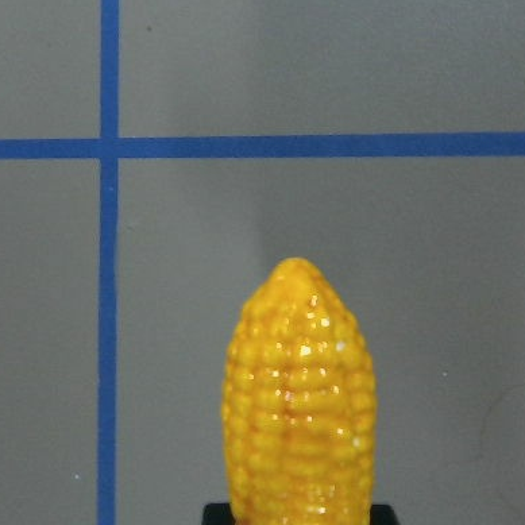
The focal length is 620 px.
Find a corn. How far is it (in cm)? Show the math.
Location: (298, 390)
Edges: (223, 391), (374, 391)
Size in pixels = 374 - 223 = 151 px
True size ~ 4.4 cm
Distance = focal length * true size / size in pixels = 620 * 4.4 / 151 = 18.1 cm
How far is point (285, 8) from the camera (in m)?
0.285
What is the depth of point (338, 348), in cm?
17.7
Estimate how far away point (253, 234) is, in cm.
29.1
